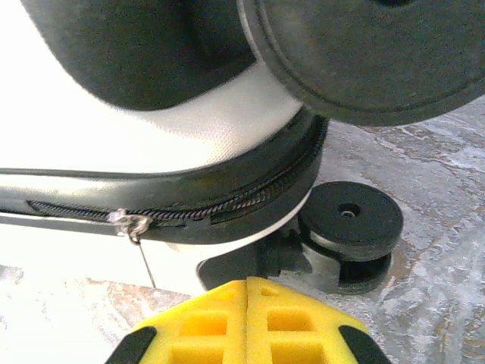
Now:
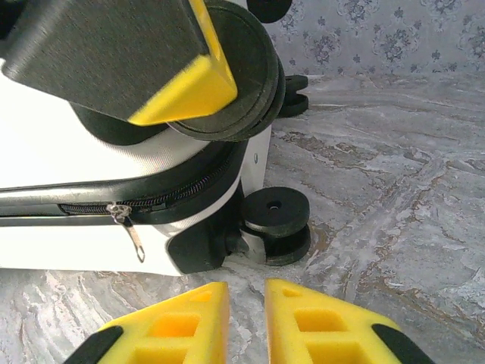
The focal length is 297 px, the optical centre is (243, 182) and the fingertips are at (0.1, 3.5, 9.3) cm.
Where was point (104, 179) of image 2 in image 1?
[109, 170]
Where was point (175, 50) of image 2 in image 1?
out of view
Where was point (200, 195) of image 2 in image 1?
[267, 205]
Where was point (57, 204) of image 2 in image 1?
[25, 200]
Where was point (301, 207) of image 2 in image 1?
[390, 220]
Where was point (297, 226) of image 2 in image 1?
[387, 247]
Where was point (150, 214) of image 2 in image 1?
[181, 230]
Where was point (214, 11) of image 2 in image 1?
out of view
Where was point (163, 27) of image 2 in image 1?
out of view
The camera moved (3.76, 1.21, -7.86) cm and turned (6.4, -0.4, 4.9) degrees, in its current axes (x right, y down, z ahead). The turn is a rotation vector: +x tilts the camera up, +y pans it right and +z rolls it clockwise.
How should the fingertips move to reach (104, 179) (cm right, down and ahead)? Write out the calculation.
Match in image 1: (109, 170)
Lens distortion: small
With the camera's turn undone = (109, 170) rotated by (-6.4, 0.4, -4.9) degrees = (112, 215)
Parallax in y = 215 - 179 = 36 px
Pixels from centre = 215 - 182 = 33 px
Depth = (focal length × move down - pixels from centre × move ahead) / parallax = (297 × 1.21 - 33 × (-7.86)) / 36 = (359.37 - (-259.38)) / 36 = 618.75 / 36 = 17.2 cm
Right of the camera = (x - centre x) × depth / focal length = (104 - 243) × 17.2 / 297 = -8.0 cm
Down from the camera = (y - centre y) × depth / focal length = (179 - 182) × 17.2 / 297 = -0.2 cm
Offset = (right, down, depth) - fingertips = (-8.0, -0.2, 17.2) - (0.1, 3.5, 9.3) = (-8.1, -3.7, 7.9) cm
Between the fingers? no
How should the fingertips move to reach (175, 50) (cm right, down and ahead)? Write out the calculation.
Match in image 1: out of view, so can't triangulate
Depth by eye ≈ 7.8 cm
Right of the camera = (x - centre x) × depth / focal length = (175 - 243) × 7.8 / 297 = -1.8 cm
Down from the camera = (y - centre y) × depth / focal length = (50 - 182) × 7.8 / 297 = -3.5 cm
Offset = (right, down, depth) - fingertips = (-1.8, -3.5, 7.8) - (0.1, 3.5, 9.3) = (-1.9, -7.0, -1.5) cm
Between the fingers? no
